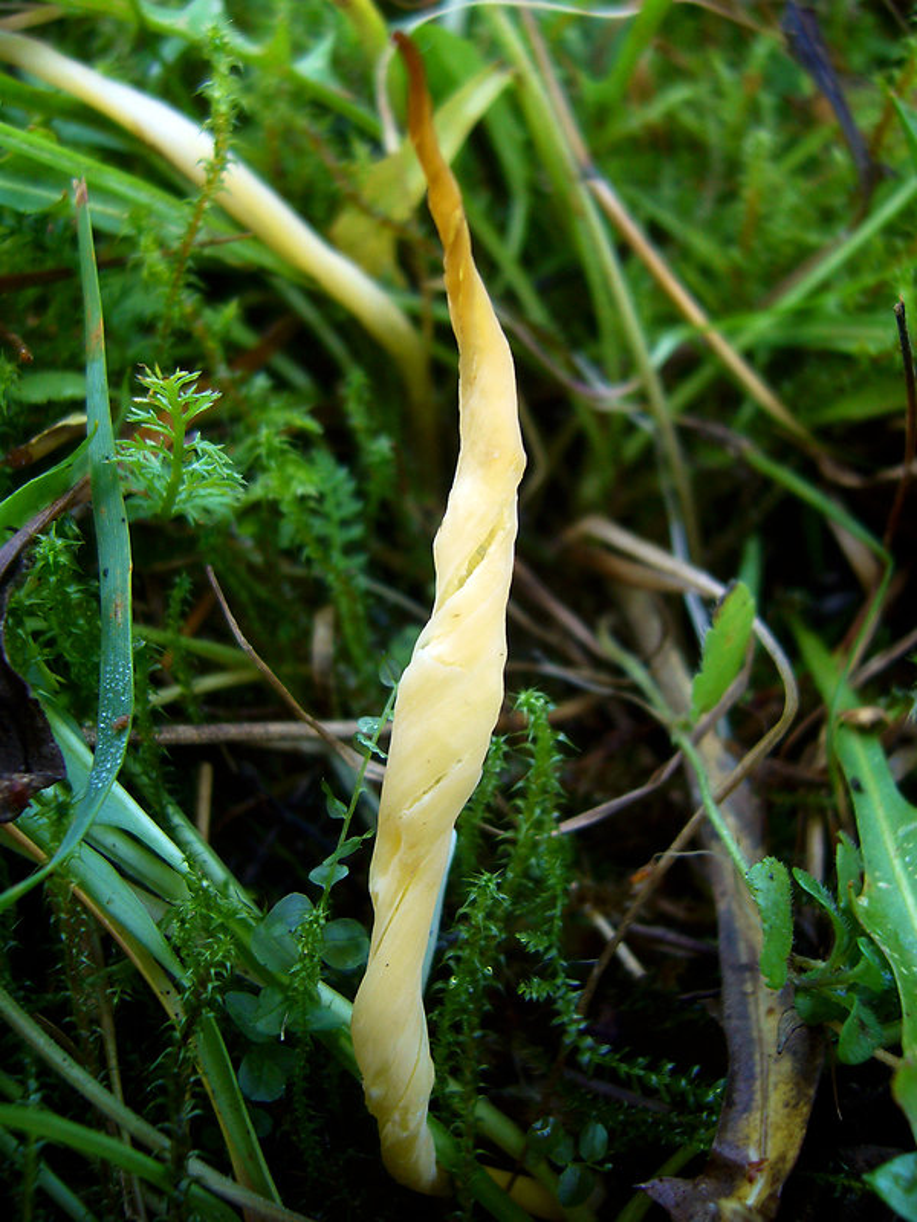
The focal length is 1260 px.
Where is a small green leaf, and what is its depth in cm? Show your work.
Pixel: (723, 649)
Endpoints: (696, 720), (746, 585)
Size in the image = √((746 - 696)² + (720 - 585)²) = 144 px
Actual size ≈ 1.2 cm
Depth = focal length × actual size / size in the image = 1260 × 1.2 / 144 = 10.5 cm
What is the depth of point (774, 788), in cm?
11.6
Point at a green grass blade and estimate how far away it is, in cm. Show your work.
Pixel: (233, 1111)
Endpoints: (200, 1021), (269, 1199)
Size in the image = √((269 - 200)² + (1199 - 1021)²) = 191 px
Actual size ≈ 1.4 cm
Depth = focal length × actual size / size in the image = 1260 × 1.4 / 191 = 9.2 cm
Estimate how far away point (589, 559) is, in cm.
13.6
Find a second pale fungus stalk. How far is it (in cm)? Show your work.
Pixel: (436, 695)
Endpoints: (399, 1172), (408, 45)
Size in the image = √((408 - 399)² + (1172 - 45)²) = 1127 px
Actual size ≈ 7.5 cm
Depth = focal length × actual size / size in the image = 1260 × 7.5 / 1127 = 8.4 cm
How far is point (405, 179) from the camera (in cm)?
12.5
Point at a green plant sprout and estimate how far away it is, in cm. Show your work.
Pixel: (176, 454)
Endpoints: (155, 370), (193, 521)
Size in the image = √((193 - 155)² + (521 - 370)²) = 156 px
Actual size ≈ 1.2 cm
Depth = focal length × actual size / size in the image = 1260 × 1.2 / 156 = 9.7 cm
